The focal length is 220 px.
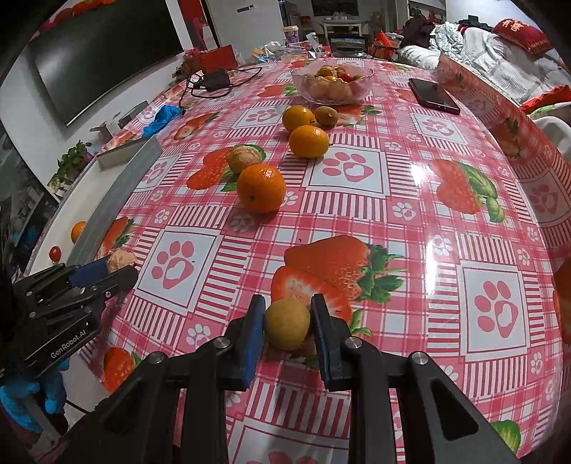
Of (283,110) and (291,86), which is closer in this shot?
(283,110)

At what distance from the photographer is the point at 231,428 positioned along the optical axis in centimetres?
9.0

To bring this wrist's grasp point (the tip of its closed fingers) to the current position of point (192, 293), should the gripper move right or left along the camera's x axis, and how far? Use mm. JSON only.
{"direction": "left", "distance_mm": 69}

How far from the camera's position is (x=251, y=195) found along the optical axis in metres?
0.152

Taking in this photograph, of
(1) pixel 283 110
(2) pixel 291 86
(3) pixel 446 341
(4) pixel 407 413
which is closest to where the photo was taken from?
(4) pixel 407 413

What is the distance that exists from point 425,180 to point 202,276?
0.205 metres

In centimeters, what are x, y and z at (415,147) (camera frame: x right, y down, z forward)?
(13.9, -10.5, 19.5)

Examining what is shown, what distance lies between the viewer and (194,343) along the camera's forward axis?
4.89 inches

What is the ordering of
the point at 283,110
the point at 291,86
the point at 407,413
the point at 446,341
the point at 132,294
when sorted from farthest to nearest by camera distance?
the point at 291,86
the point at 283,110
the point at 132,294
the point at 446,341
the point at 407,413

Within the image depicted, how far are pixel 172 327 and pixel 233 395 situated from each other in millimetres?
64

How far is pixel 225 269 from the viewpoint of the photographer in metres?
0.151

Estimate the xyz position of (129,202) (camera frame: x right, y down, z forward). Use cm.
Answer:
(-20.7, -5.3, 22.9)

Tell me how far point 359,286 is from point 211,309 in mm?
97

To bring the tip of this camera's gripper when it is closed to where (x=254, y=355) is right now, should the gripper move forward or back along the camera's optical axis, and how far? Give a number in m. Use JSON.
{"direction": "back", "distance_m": 0.049}

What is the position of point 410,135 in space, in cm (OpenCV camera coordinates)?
(14.4, -12.7, 20.8)

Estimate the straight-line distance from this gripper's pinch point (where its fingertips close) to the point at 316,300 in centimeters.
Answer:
2.6

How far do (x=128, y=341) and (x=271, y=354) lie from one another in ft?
0.389

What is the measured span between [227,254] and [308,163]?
11.4 centimetres

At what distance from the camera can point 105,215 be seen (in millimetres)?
199

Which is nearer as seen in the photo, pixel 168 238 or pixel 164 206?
pixel 168 238

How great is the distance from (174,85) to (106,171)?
2.507m

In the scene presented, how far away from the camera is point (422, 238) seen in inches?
5.44

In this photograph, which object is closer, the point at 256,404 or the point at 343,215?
the point at 256,404

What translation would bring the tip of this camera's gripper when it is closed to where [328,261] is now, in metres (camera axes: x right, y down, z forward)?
(0.025, -0.025, 0.013)

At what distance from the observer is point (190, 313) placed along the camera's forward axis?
136 millimetres

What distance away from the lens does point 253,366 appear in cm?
7.4

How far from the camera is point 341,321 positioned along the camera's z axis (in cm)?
9.2
